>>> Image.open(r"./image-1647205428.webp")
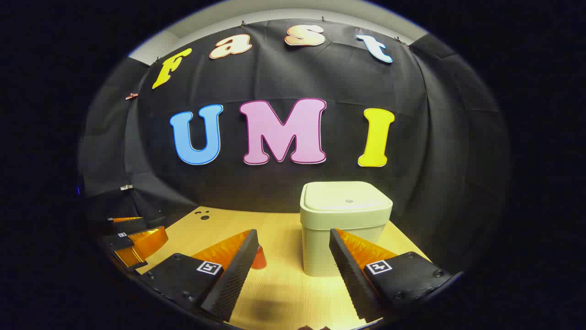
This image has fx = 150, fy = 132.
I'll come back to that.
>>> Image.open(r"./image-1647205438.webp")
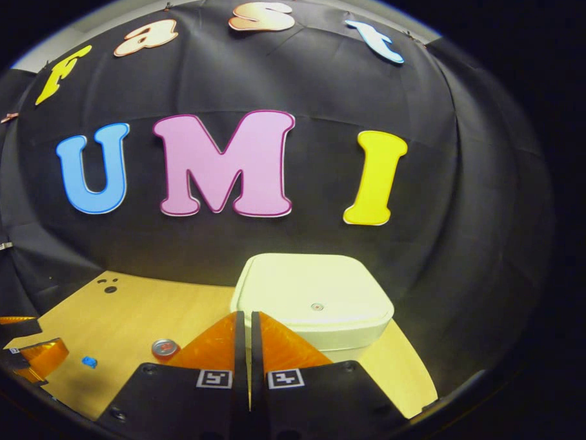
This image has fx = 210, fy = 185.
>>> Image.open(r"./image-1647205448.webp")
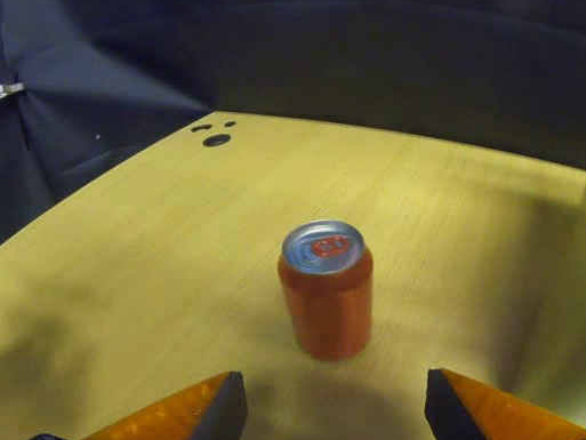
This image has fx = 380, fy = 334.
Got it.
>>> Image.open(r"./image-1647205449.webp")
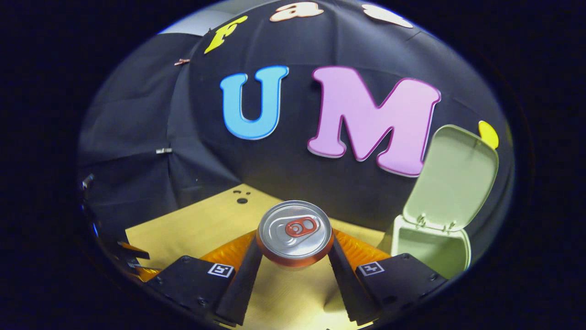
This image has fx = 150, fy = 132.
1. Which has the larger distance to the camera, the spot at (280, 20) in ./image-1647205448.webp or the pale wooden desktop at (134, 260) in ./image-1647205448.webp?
the spot at (280, 20) in ./image-1647205448.webp
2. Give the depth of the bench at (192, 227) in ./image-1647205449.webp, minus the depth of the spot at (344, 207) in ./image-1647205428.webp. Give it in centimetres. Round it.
17cm
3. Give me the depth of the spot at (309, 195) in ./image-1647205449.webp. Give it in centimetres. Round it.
55cm
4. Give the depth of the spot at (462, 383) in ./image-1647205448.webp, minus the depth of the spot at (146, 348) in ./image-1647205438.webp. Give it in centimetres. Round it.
-20cm
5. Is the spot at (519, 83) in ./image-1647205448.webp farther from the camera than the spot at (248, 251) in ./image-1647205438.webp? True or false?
false
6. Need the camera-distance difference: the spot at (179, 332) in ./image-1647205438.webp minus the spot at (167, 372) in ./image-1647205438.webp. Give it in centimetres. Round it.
36cm
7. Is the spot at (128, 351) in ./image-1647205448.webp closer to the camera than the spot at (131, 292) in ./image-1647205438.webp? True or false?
true
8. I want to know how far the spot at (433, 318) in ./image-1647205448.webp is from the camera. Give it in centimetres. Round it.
29cm
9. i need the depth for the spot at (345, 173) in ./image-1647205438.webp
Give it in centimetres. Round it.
52cm
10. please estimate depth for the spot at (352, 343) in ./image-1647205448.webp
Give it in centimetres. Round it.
26cm
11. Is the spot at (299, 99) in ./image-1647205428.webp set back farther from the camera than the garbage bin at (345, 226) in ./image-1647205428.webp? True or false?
true
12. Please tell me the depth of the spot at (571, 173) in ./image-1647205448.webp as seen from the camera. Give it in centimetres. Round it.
43cm
